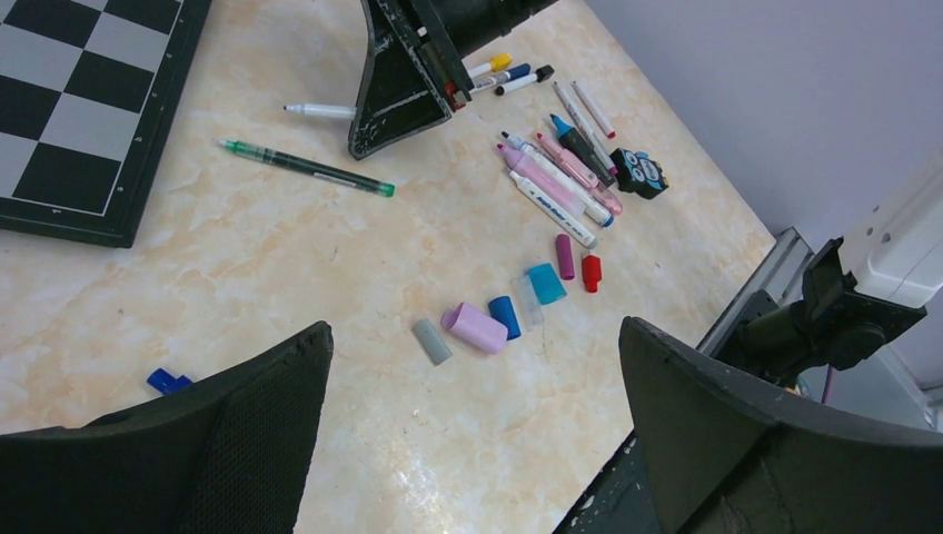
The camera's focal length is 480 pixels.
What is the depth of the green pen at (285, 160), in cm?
32.0
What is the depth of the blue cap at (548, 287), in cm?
39.4
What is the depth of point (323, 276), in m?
0.310
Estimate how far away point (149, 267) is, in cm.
26.1
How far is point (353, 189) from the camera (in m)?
0.353
